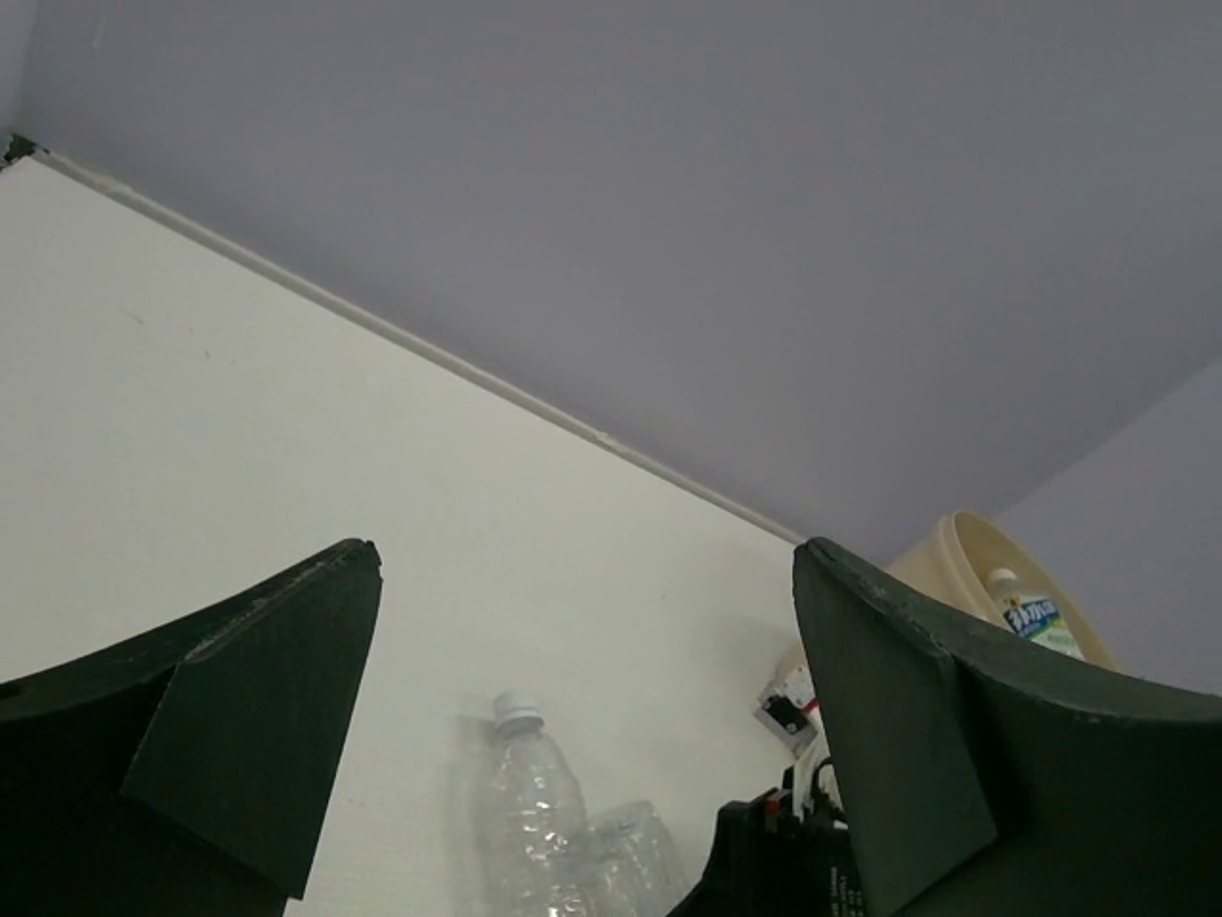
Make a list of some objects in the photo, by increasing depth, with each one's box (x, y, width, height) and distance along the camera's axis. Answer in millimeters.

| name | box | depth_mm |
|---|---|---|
| clear plastic bottle | [487, 692, 107, 225] | 440 |
| beige round bin | [888, 510, 229, 161] | 632 |
| clear plastic bottle | [985, 567, 100, 92] | 696 |

